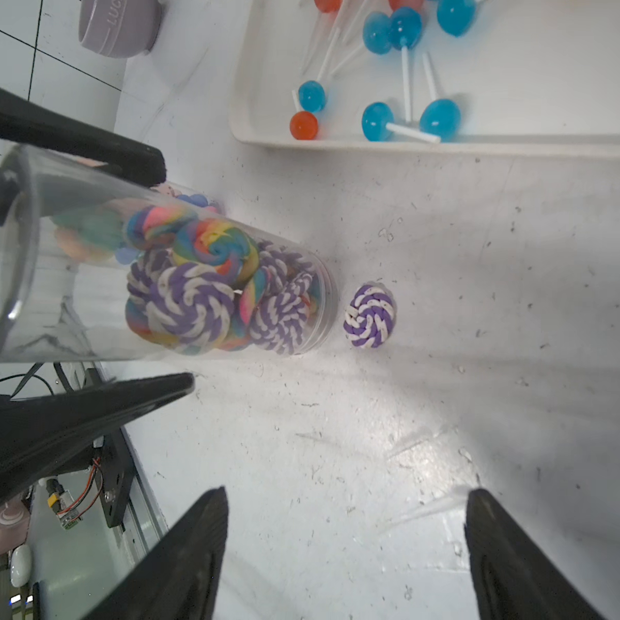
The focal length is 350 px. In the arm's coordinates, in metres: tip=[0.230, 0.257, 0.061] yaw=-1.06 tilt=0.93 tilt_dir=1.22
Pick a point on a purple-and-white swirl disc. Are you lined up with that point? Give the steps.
Purple-and-white swirl disc: at (371, 313)
Going straight down, the gripper lands at: (432, 474)
Offset right in the image ~ -0.024 m
Offset up in the image ~ 0.059 m
Image right, in the arm's axes = (cos(yaw), sin(yaw)) = (cos(-1.06), sin(-1.06)) = (0.489, -0.872)
Image up, in the arm's axes = (-sin(yaw), cos(yaw)) = (0.872, 0.489)
Move = offset right * image right + offset up * image up = -0.024 * (0.489, -0.872) + 0.059 * (0.872, 0.489) = (0.040, 0.050) m
Target = tip + move = (0.230, 0.257) + (0.040, 0.050) = (0.270, 0.307) m
Distance to move = sqrt(0.040**2 + 0.050**2) = 0.064 m
Lined up (within 0.02 m)? 0.064 >= 0.02, so no
